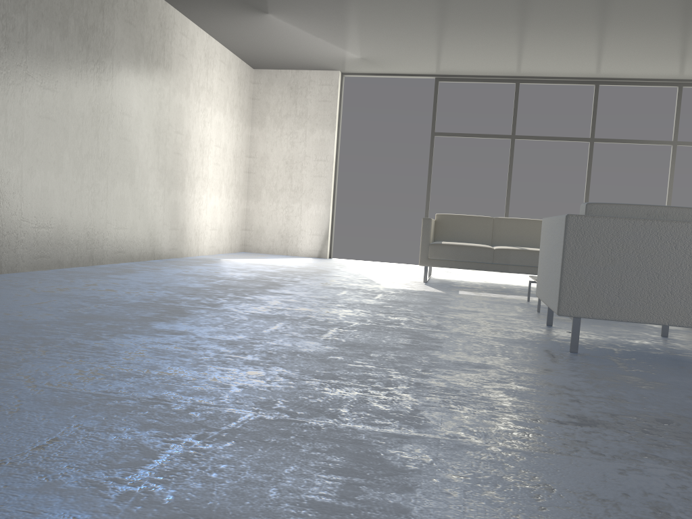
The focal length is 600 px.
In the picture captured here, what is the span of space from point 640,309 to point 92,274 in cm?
354

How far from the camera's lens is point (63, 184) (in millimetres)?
4513

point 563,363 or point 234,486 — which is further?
point 563,363

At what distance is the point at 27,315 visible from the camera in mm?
2580

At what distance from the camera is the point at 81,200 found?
4.73m

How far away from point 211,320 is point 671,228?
79.9 inches

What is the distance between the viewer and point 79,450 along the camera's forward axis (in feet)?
3.94

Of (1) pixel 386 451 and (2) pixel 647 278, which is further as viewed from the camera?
(2) pixel 647 278

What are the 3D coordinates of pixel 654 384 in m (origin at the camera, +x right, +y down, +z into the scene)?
(1.08, 0.44, 2.10)

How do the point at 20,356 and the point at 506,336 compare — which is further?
the point at 506,336

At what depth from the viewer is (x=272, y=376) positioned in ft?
6.13

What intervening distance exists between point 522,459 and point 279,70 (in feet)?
24.7

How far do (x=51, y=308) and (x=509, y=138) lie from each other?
6275 mm

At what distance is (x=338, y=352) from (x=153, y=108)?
13.9 feet

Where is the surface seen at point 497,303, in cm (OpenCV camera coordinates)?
(108, 31, 426)

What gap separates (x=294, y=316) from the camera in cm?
305

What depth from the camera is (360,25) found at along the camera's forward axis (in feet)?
19.9

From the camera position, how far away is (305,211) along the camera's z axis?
8112mm

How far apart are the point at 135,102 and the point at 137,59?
38cm

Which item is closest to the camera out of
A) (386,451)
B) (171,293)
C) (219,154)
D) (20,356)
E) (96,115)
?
(386,451)

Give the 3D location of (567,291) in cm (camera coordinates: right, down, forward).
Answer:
(95, 14, 256)

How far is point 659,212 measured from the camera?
2.54m

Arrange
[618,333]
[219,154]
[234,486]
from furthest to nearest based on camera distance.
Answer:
[219,154] → [618,333] → [234,486]
